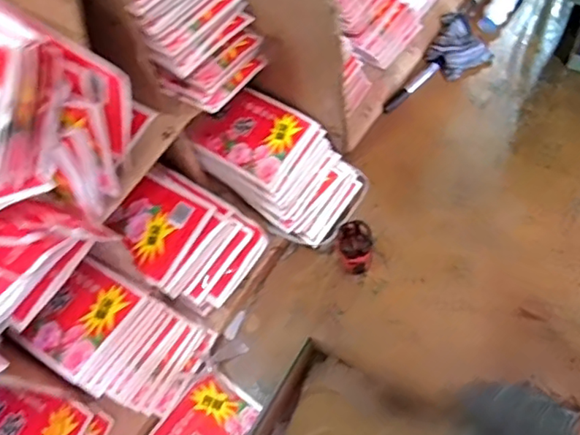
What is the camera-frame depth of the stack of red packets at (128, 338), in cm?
70.0
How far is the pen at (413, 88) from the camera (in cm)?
95.5
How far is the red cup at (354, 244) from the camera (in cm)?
78.4
